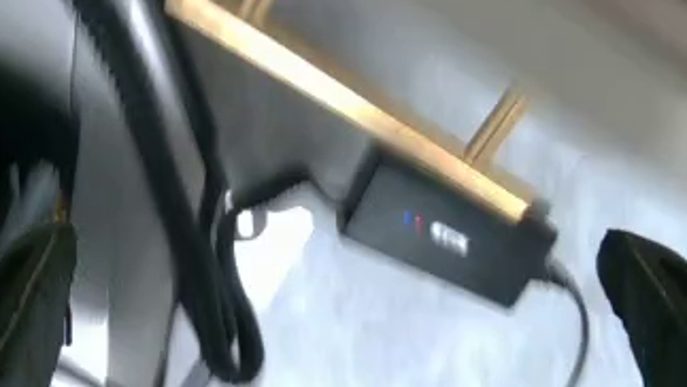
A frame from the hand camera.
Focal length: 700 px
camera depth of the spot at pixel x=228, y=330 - 50.1 cm
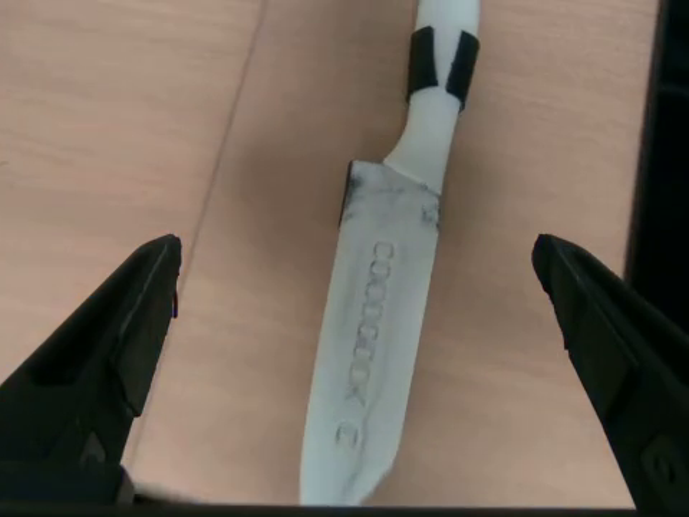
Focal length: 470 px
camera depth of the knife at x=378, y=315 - 19.2 cm
